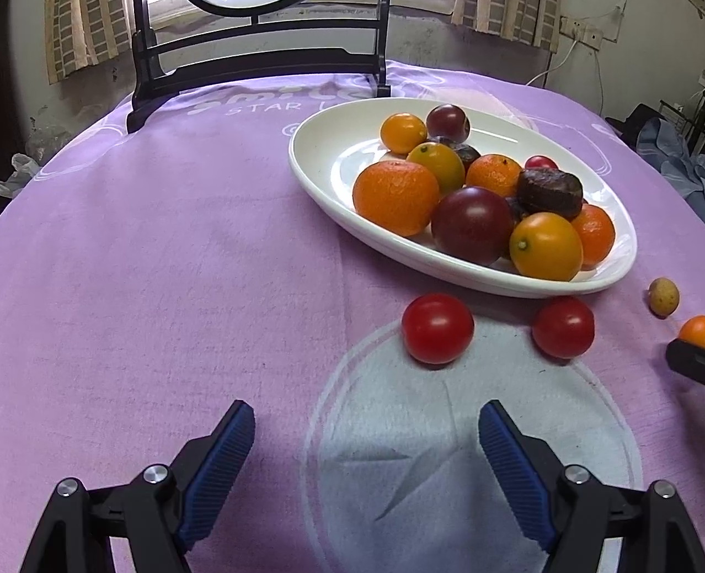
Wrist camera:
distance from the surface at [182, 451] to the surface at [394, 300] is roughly 11.7 centimeters
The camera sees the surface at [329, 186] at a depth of 21.7 centimeters.
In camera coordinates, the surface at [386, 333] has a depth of 15.3 centimeters.
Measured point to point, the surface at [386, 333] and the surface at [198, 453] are 9.8 centimeters apart.
